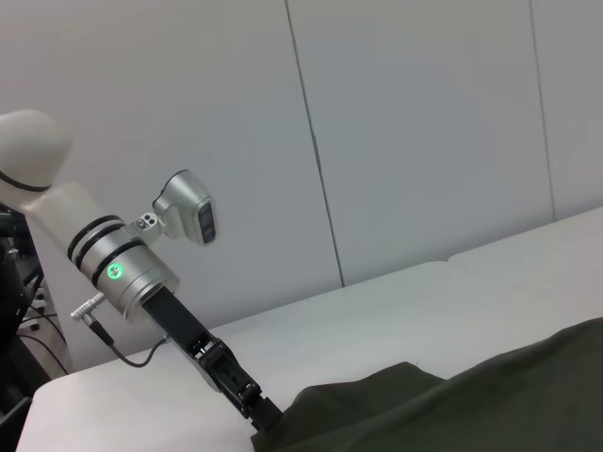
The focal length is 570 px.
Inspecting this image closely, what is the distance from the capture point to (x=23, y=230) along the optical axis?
5.164 feet

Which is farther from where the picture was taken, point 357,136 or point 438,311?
point 357,136

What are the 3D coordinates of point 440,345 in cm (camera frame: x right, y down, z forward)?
(14.3, 12.5, 61.3)

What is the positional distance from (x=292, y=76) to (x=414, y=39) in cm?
19.2

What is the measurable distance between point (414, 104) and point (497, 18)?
184 mm

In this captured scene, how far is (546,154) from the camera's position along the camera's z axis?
0.937m

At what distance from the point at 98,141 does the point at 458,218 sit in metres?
0.548

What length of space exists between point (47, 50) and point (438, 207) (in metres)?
0.590

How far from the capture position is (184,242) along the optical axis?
800 mm

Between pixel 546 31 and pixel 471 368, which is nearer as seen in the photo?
pixel 471 368

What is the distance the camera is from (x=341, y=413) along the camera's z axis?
0.517 m

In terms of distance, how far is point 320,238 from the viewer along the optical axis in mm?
854

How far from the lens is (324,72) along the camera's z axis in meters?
0.807

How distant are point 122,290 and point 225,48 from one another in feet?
1.355

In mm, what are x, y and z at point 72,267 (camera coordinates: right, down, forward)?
(-316, 53, 774)

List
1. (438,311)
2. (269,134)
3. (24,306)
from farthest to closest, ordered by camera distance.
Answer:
(24,306) > (269,134) > (438,311)

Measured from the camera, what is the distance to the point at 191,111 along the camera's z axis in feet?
2.514

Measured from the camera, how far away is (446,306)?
2.334 feet

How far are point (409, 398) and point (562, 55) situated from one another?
25.89 inches

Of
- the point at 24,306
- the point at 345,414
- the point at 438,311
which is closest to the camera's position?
the point at 345,414

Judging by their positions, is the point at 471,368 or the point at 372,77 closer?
the point at 471,368

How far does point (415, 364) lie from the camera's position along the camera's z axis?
584 mm

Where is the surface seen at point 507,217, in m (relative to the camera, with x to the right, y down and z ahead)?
(0.328, -0.018, 0.940)
